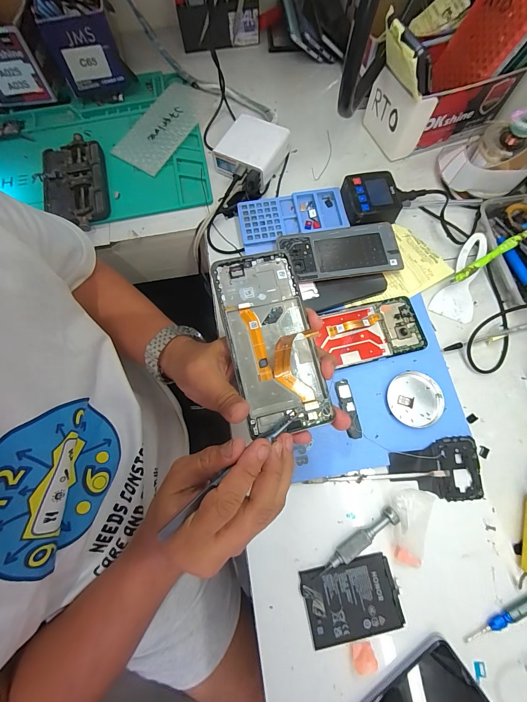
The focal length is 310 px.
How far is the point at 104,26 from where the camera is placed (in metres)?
0.468

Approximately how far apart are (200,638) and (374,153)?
787mm

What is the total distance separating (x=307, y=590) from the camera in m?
0.314

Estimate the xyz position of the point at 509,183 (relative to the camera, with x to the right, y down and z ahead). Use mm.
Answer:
(344, -234, 432)

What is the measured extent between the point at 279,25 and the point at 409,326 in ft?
2.031

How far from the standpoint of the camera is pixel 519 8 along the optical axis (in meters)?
0.361

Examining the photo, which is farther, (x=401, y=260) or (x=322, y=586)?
(x=401, y=260)

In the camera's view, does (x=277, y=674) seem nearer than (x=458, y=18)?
Yes

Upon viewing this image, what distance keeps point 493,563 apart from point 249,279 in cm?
38.9

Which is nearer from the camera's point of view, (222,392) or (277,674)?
(222,392)

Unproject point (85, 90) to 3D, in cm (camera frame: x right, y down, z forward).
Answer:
(-30.4, -44.5, 52.8)

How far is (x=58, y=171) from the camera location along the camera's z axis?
0.473m

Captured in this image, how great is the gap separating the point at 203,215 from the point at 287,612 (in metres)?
0.505

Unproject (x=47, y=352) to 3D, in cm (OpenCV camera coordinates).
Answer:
(-17.8, 0.1, 25.6)

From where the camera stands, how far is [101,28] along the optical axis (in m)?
0.467

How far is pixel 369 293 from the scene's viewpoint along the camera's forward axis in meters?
0.402

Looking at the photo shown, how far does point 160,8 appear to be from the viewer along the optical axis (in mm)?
582

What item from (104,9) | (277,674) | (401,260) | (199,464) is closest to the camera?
(199,464)

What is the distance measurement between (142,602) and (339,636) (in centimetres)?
19.3

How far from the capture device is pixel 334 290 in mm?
400

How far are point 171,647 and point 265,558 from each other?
269 mm

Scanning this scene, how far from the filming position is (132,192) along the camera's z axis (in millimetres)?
476

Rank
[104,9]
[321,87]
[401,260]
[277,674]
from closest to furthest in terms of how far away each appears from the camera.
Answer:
[277,674] < [401,260] < [104,9] < [321,87]
